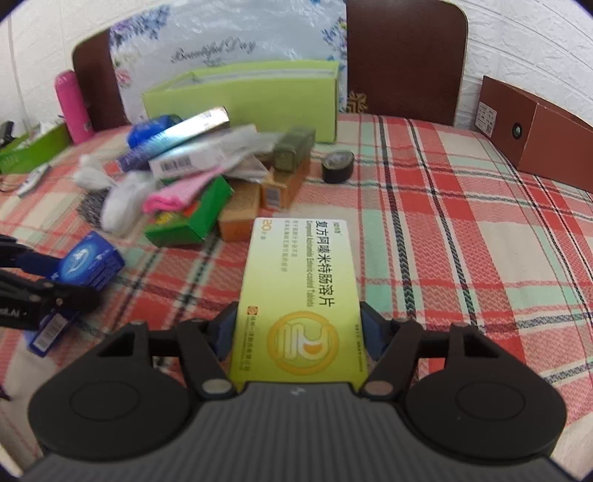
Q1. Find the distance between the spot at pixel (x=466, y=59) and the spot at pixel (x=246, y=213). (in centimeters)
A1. 48.5 cm

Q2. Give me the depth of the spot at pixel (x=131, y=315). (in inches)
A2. 6.8 in

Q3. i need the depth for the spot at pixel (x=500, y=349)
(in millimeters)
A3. 62 mm

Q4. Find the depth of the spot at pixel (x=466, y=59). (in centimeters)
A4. 34.8 cm

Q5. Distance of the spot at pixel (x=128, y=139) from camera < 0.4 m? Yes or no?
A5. yes

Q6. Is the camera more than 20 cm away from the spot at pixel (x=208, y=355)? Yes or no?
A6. no

